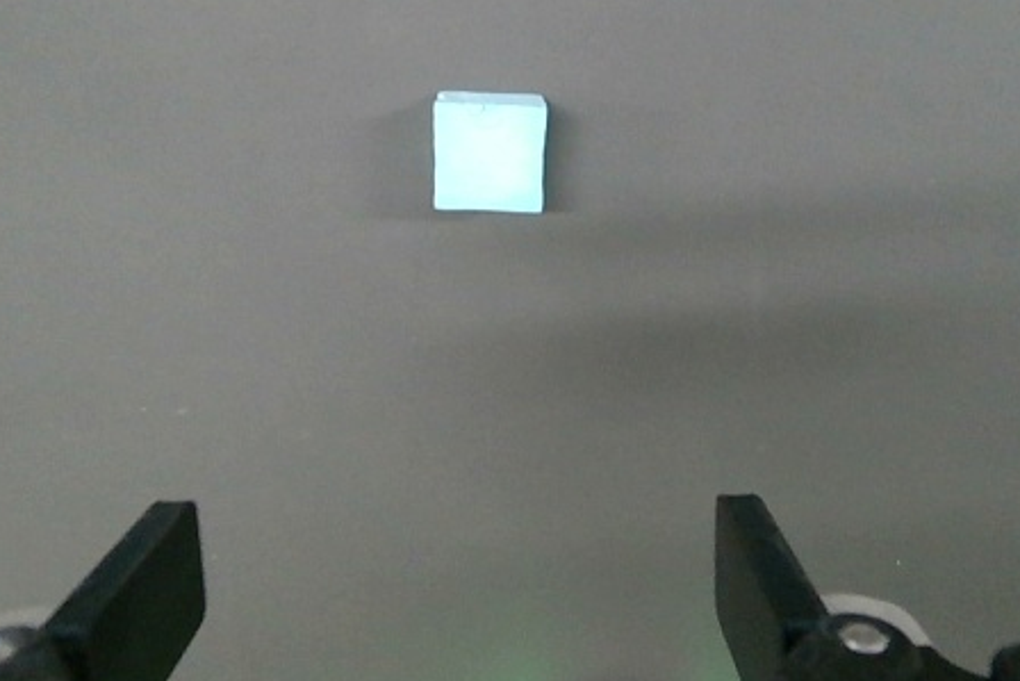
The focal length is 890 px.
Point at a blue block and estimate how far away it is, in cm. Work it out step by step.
Position in the image: (488, 156)
Edges: (491, 94), (491, 212)
Span in pixels = 212 - 94 = 118 px
Actual span ≈ 6.6 cm
Depth = focal length · actual span / span in pixels = 890 · 6.6 / 118 = 49.8 cm
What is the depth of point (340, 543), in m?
0.613
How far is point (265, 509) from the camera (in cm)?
60.6
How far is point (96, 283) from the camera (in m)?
0.562
